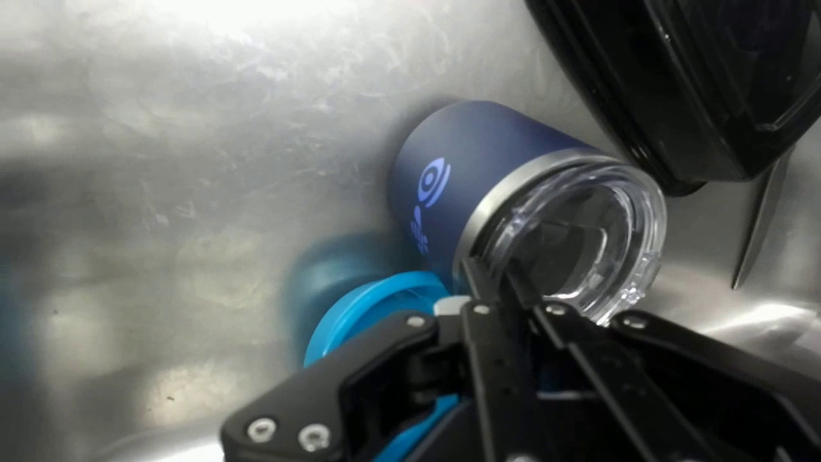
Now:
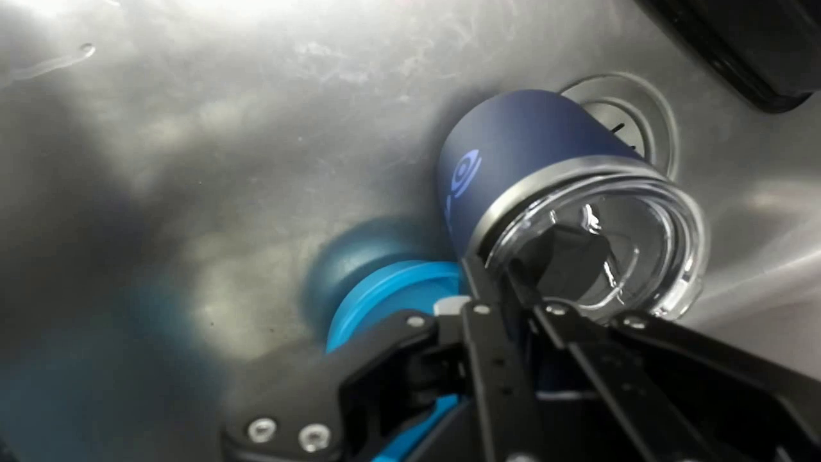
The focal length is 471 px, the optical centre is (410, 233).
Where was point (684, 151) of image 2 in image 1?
hidden
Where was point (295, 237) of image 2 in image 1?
[178, 230]
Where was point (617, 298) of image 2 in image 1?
hidden
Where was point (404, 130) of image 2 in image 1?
[318, 139]
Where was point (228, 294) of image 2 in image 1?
[85, 281]
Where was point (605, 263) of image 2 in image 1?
hidden
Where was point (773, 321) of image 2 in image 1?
hidden
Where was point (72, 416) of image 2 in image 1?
out of view
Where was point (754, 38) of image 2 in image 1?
[659, 120]
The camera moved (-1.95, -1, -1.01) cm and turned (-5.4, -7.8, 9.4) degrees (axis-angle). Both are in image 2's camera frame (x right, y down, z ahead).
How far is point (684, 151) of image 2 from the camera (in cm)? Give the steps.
Match in image 1: hidden, so can't triangulate
Depth ≈ 30.0 cm
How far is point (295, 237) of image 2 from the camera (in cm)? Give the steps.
Match in image 1: (178, 230)
Lens distortion: small
Without the rotation = (178, 230) rotated by (5.4, 7.8, -9.4) degrees = (252, 218)
Shift in x = 252 - 295 = -43 px
Pixels from centre = 252 - 410 = -158 px
Depth = (focal length * move right - pixels from centre * move ahead) / shift = (471 * (-1.95) - (-158) * (-1.01)) / (-43) = (-918.45 - 159.58) / (-43) = -1078.03 / (-43) = 25.1 cm
